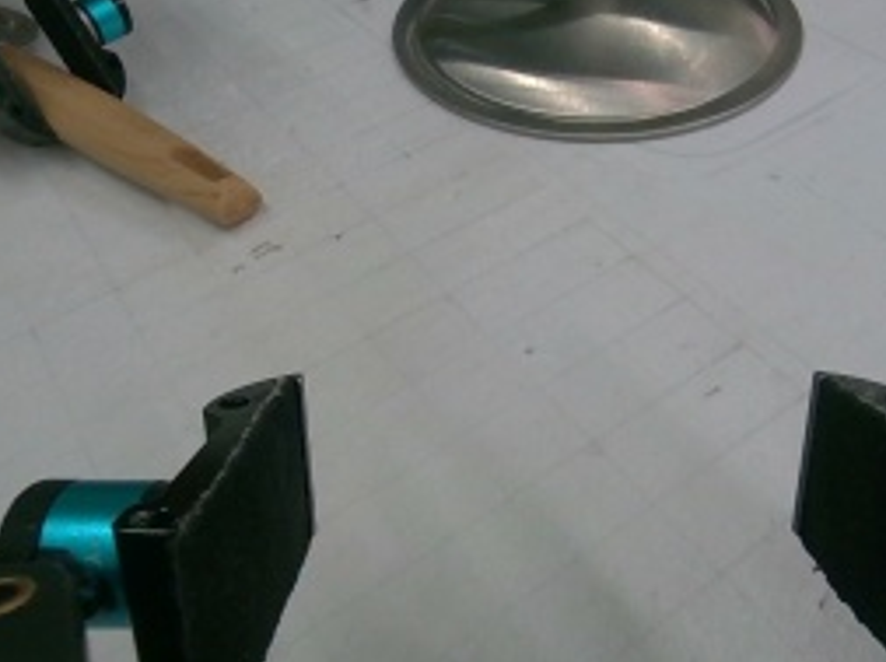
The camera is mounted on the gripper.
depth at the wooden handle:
231 millimeters.
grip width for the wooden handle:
19 millimeters.
